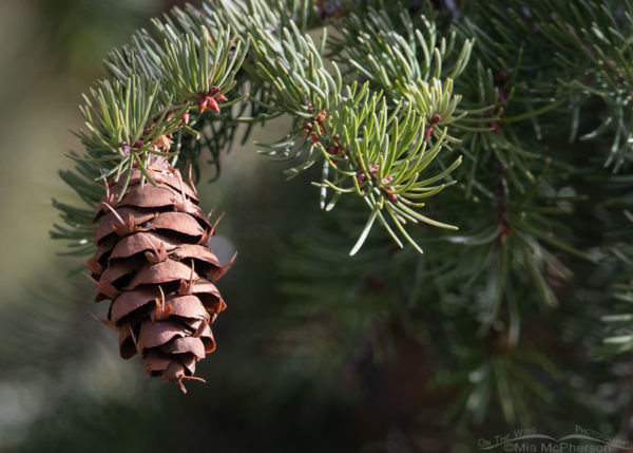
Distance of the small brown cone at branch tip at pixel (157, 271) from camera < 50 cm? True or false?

true

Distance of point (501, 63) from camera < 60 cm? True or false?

true

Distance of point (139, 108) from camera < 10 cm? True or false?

false

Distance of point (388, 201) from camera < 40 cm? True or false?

true

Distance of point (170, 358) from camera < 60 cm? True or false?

true

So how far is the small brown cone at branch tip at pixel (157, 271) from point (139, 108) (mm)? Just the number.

44

